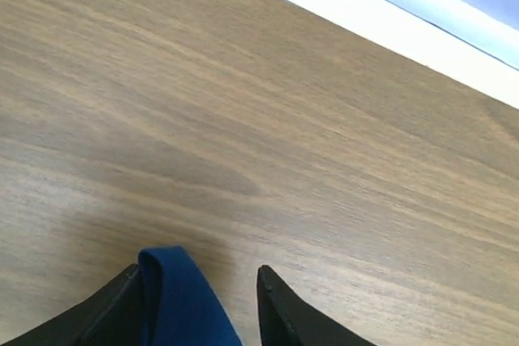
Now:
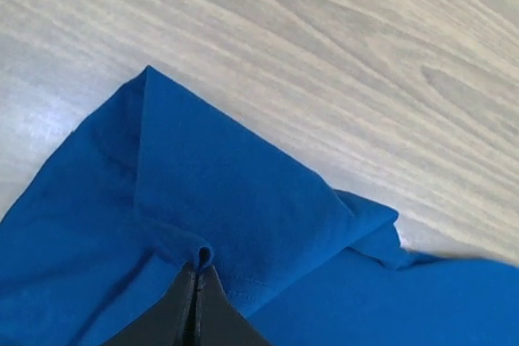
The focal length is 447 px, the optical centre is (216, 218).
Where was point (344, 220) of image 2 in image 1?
out of view
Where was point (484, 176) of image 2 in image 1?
out of view
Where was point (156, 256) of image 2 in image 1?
out of view
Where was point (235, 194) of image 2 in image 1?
out of view
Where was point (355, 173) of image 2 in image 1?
out of view
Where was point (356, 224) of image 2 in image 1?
out of view
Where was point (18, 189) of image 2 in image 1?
out of view
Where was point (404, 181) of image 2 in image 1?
out of view
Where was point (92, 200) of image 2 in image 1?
out of view
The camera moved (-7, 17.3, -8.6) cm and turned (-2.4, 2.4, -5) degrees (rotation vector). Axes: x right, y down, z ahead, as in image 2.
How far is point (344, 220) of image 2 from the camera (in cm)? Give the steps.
Match in image 1: out of view, so can't triangulate
Depth by eye ≈ 26.0 cm
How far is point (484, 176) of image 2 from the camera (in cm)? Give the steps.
Match in image 1: out of view, so can't triangulate
Depth by eye ≈ 29.9 cm
